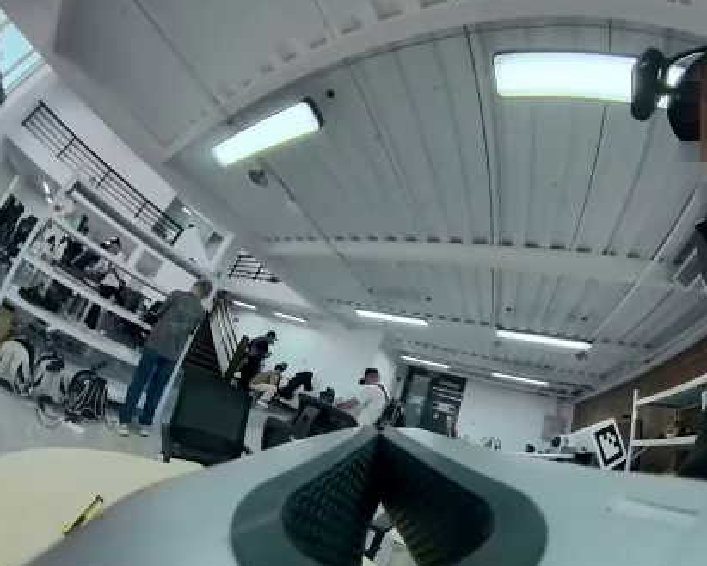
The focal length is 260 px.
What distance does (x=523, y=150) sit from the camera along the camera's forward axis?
139.9cm

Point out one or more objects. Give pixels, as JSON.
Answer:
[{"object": "utility knife", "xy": [85, 513]}, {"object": "table", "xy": [2, 523]}]

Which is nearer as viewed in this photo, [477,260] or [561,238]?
[561,238]

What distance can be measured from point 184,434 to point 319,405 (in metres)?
1.02

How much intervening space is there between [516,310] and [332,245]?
2615 mm

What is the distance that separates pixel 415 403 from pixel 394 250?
3754 mm

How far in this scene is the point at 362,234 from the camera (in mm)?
3035

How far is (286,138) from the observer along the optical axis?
161.5cm

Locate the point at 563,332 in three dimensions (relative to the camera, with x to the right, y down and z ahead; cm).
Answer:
(305.7, 70.6, 306.6)

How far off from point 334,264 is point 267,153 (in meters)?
1.93

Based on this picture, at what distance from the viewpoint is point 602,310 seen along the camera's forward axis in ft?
7.45

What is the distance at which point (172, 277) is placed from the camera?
22.213 ft

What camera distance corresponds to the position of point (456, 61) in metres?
1.13

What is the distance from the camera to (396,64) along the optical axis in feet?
4.19

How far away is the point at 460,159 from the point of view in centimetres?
168.4

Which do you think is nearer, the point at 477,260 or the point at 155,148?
the point at 477,260

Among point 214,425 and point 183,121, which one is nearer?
point 214,425

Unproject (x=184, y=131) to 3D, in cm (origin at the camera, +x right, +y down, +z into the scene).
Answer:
(-184.3, -164.8, 238.7)
